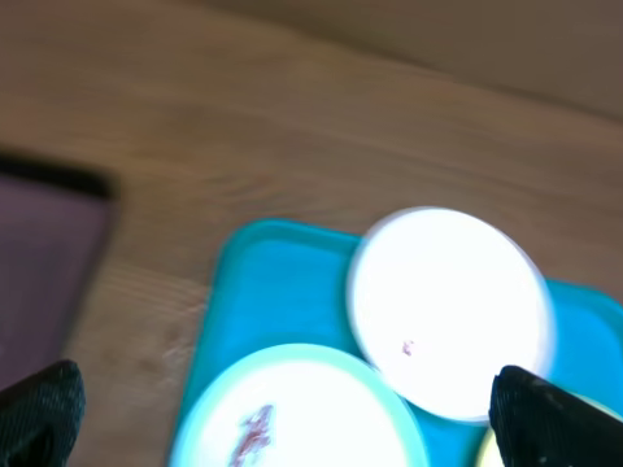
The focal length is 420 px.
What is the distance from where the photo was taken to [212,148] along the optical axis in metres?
0.439

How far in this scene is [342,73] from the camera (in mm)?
535

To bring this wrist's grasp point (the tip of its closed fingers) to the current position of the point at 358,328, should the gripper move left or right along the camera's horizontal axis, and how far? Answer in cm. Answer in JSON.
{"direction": "right", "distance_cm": 4.5}

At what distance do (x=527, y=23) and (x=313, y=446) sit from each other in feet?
1.680

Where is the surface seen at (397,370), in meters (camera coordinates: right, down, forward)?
(0.071, 0.114, 0.355)

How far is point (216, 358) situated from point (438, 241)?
231 mm

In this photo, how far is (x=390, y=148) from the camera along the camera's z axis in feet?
1.612

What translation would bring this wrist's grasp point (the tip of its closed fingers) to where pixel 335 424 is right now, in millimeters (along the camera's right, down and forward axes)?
(25, 117, 237)

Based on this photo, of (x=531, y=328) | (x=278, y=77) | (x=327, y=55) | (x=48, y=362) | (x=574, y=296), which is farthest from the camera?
(x=327, y=55)

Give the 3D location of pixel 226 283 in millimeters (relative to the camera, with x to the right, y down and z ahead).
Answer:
(-75, 44, 367)

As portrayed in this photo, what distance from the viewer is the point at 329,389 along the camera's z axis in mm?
343

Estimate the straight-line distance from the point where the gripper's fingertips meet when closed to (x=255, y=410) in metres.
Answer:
0.254

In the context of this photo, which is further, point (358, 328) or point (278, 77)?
point (278, 77)

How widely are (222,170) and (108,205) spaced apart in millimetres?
115

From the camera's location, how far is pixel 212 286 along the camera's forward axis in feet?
1.206

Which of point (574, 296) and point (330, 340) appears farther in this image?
point (574, 296)

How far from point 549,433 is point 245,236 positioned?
325 mm

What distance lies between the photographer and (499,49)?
53.7 cm

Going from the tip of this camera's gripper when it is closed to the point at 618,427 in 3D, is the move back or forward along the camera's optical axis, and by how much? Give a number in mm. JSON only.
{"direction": "back", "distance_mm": 27}

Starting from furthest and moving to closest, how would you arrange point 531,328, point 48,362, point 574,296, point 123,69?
point 123,69 > point 574,296 > point 531,328 > point 48,362

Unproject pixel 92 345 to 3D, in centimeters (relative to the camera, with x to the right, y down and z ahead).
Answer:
(-17.5, 9.0, 32.5)

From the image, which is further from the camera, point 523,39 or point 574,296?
point 523,39

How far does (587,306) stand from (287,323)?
302 millimetres

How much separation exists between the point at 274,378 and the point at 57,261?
0.208 meters

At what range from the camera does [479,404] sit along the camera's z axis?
1.185ft

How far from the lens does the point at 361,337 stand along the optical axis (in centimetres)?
34.9

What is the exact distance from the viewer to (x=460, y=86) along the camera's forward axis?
0.571 meters
